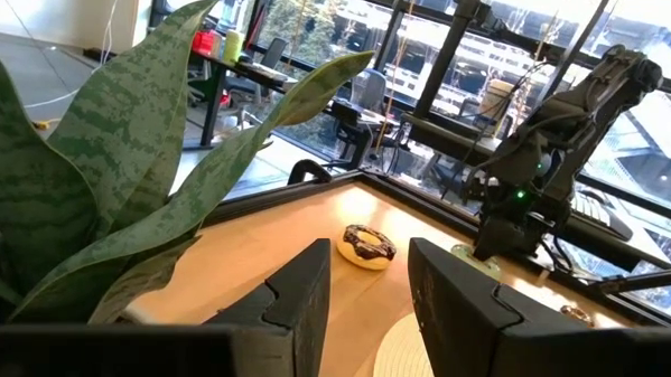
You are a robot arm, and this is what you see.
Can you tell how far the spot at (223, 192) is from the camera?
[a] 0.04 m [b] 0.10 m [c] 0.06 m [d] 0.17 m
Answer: b
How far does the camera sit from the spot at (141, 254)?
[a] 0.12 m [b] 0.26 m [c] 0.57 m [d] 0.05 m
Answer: a
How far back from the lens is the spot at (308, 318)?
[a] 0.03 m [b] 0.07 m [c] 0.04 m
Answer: b
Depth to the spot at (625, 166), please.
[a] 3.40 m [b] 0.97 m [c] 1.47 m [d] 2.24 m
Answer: a
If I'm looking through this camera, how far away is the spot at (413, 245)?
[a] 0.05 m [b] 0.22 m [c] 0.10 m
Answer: c
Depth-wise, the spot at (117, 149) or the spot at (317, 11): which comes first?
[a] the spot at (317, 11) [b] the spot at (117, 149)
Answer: b
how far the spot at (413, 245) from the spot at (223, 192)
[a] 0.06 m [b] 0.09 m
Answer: a
